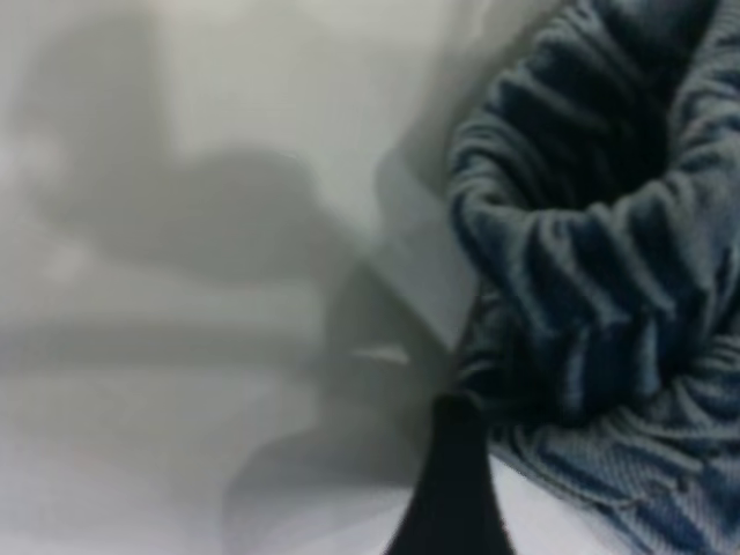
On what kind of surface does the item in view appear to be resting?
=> It appears to be resting on a smooth, pale surface.
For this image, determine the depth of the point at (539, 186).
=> 132 mm
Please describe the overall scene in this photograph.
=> A bunched piece of blue denim with a gathered, ruffled edge occupies the right side of the view. To its left is a pale, smooth surface marked by soft grey shadows. A dark, blurred tip, probably part of the gripper, rises from the bottom edge near the fabric.
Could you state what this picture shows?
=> The picture shows a close view of crumpled blue denim fabric with gathered folds beside a light area with shadows.
